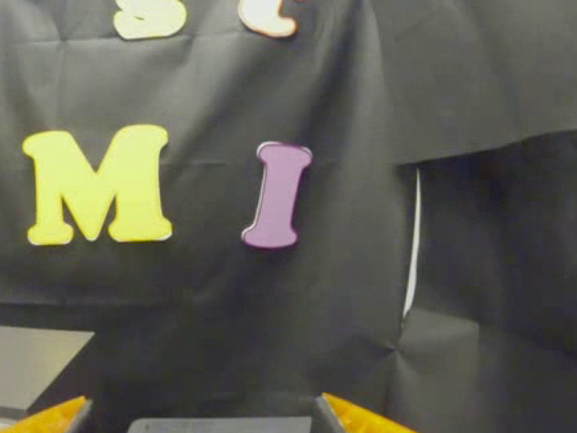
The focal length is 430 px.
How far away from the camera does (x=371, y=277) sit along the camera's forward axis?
106.8cm

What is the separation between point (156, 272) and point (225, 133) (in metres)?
0.429

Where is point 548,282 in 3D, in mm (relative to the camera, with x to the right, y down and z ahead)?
(495, 129, 679)

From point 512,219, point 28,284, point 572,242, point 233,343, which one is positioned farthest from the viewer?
point 233,343

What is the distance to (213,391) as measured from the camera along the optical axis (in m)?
1.089

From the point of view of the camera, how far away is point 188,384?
106.6cm

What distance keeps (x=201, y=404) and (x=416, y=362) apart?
0.608 meters

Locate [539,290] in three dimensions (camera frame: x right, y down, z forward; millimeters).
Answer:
(488, 149, 699)

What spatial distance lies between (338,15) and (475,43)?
51.7cm

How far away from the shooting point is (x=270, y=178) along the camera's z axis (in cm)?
106.0

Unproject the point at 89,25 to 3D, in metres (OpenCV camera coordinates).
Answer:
(-0.493, -0.589, 0.924)

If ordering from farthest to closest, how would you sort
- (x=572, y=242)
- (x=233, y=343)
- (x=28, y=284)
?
(x=233, y=343) > (x=28, y=284) > (x=572, y=242)

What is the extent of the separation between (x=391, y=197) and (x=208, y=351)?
0.660 meters

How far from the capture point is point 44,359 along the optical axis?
0.521 metres

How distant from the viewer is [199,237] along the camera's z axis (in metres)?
1.023

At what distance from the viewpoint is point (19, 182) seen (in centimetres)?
88.9

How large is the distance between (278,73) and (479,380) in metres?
0.972

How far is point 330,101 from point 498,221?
1.827 feet

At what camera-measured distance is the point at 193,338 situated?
1.055 meters

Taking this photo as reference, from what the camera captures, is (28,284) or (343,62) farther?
(343,62)

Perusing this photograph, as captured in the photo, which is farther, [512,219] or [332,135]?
[332,135]

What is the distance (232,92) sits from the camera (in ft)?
3.336

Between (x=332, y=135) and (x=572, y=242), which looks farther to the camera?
(x=332, y=135)
